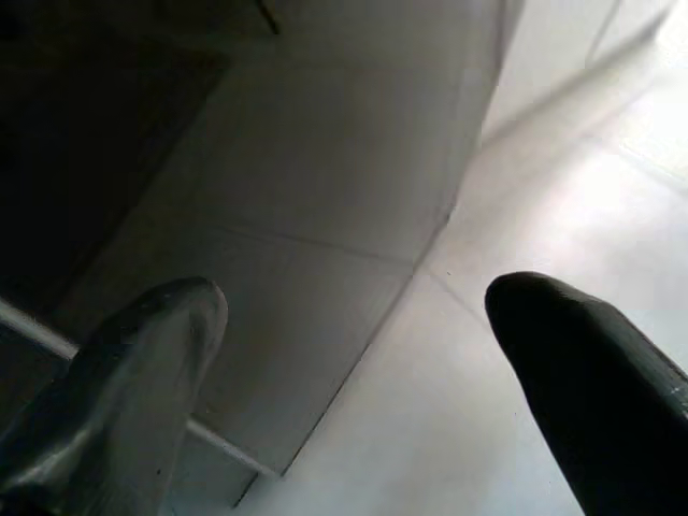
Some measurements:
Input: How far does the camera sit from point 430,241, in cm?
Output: 87.2
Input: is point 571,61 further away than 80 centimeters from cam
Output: yes
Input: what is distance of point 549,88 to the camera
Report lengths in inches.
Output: 40.9
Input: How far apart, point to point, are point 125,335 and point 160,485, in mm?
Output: 25
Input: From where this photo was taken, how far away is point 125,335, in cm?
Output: 7.0
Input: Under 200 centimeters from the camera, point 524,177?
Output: yes
